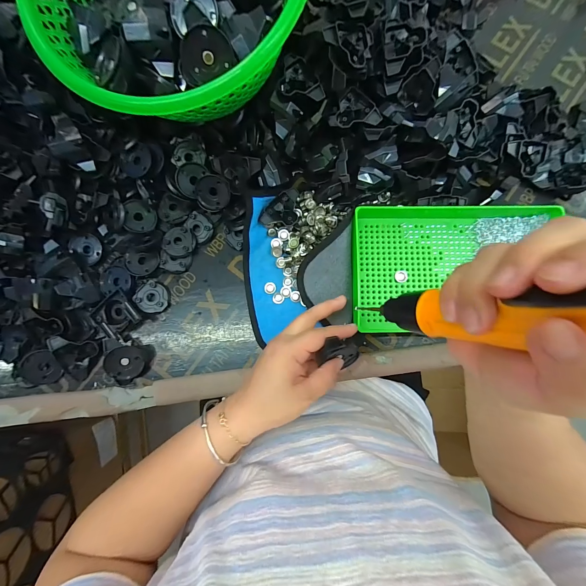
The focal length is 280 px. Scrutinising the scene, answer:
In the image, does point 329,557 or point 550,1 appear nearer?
point 329,557

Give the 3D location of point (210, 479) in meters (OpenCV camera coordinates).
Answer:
(-0.083, 0.188, 0.277)

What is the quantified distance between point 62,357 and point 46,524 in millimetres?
262

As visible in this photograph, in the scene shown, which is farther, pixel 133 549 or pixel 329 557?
pixel 133 549

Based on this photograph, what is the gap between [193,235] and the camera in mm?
364

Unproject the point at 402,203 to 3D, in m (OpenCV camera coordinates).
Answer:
(0.148, -0.121, 0.372)

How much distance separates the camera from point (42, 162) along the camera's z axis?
33.5 centimetres

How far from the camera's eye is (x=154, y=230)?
1.179ft

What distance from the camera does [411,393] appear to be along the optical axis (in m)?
0.422

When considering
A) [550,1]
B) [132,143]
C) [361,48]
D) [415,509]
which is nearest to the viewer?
[415,509]

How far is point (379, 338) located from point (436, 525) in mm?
185

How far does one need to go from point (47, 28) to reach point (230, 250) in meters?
0.256

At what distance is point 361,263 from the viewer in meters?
0.346

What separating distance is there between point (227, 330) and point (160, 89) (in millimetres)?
257

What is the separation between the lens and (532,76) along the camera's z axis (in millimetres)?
392

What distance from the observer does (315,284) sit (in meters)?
0.341

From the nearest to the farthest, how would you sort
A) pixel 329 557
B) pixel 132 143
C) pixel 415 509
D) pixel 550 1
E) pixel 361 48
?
pixel 329 557 < pixel 415 509 < pixel 361 48 < pixel 132 143 < pixel 550 1

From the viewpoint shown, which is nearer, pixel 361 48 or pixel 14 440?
pixel 361 48

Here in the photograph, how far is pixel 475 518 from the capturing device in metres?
0.233

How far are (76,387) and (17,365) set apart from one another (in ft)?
0.235

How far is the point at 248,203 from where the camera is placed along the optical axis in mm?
340

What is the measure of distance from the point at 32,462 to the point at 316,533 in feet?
1.508

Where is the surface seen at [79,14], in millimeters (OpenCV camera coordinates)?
(-189, -247, 245)
